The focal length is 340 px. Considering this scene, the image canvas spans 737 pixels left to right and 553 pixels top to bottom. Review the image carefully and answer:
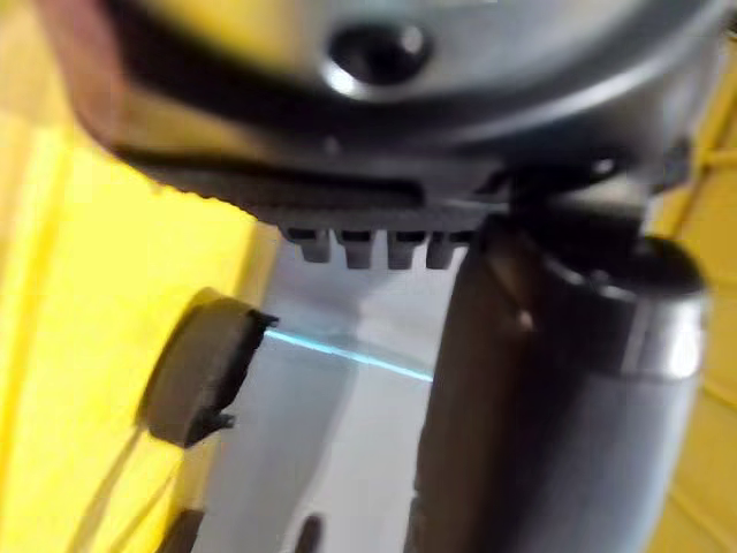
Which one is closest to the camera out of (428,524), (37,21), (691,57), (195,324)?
(691,57)

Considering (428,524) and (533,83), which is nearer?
(533,83)

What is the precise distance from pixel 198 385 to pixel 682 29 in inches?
13.44

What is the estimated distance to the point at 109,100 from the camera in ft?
0.156

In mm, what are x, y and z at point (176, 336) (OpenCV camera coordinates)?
(-184, 37, 304)

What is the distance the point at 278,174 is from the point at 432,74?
27mm

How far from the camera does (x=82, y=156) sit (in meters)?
0.141

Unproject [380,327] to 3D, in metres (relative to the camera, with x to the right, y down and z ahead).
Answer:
(-0.009, 0.071, 0.745)

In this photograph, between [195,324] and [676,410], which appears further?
[195,324]

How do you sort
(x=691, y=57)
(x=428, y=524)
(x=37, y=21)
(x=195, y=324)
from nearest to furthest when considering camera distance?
(x=691, y=57) < (x=428, y=524) < (x=37, y=21) < (x=195, y=324)

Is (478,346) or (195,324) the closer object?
(478,346)

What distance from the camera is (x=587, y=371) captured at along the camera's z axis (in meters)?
0.044

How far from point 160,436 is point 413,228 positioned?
325mm

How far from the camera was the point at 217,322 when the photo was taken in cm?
31.9

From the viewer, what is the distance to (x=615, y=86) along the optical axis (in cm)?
4.2

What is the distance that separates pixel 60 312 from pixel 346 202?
0.558 ft

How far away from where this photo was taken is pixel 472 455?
2.24 inches

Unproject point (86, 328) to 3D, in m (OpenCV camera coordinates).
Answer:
(-0.155, 0.018, 0.178)

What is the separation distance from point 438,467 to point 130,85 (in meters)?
0.078

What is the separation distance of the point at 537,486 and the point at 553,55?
5.7 centimetres

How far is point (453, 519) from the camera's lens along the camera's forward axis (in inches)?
2.45

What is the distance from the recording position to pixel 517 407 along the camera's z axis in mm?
50

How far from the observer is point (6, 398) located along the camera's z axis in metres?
0.147
